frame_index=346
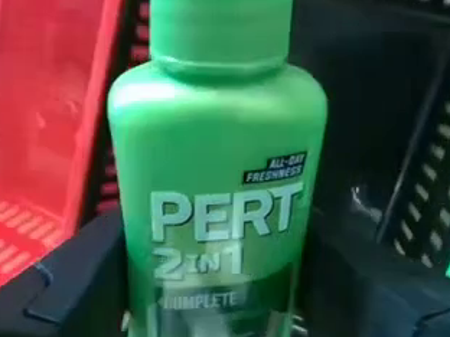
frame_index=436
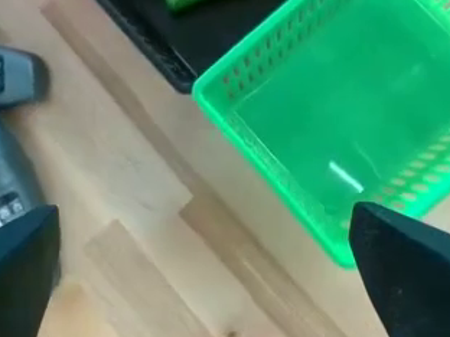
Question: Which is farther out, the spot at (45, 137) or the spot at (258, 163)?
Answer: The spot at (45, 137).

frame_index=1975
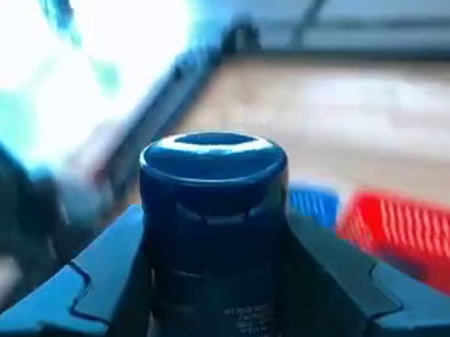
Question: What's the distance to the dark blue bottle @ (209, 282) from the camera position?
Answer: 87 millimetres.

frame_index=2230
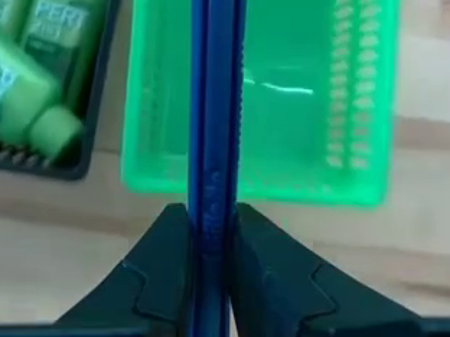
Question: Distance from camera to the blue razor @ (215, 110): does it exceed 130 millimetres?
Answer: No.

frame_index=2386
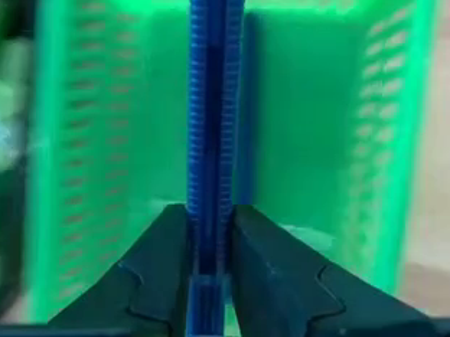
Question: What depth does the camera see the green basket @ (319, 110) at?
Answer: 186 millimetres.

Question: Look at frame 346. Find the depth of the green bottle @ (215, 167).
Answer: 75 millimetres.

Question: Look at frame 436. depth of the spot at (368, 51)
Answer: 277 millimetres.

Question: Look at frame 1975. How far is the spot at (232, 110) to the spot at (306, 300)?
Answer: 577 millimetres.

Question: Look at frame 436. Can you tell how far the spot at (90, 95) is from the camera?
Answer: 282 millimetres.

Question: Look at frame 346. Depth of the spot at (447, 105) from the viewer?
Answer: 153 millimetres.

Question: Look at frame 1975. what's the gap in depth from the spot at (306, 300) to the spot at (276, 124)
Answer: 516 millimetres.

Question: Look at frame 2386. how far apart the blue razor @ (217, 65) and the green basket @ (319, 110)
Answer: 108 millimetres.

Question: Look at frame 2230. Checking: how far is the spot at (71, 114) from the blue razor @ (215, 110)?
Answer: 136 millimetres.

